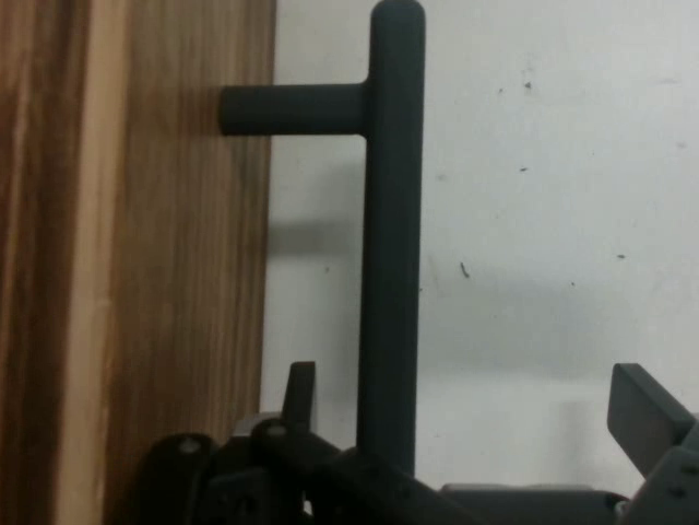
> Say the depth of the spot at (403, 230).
17.1cm
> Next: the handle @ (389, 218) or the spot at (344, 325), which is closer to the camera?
The handle @ (389, 218)
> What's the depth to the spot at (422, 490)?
10.2cm
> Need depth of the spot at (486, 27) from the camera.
25.2cm
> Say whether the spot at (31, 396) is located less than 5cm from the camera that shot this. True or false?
False
